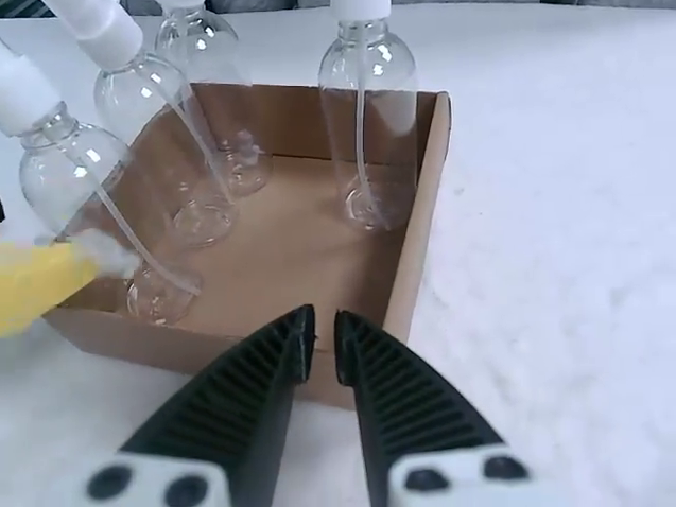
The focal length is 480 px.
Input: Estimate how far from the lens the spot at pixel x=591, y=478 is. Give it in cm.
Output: 18.5 cm
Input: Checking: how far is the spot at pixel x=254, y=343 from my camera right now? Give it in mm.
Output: 116 mm
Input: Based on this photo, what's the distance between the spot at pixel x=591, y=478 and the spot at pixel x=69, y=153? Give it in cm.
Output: 22.6 cm
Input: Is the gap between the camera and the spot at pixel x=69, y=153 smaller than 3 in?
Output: No
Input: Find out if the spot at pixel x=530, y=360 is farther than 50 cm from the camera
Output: No
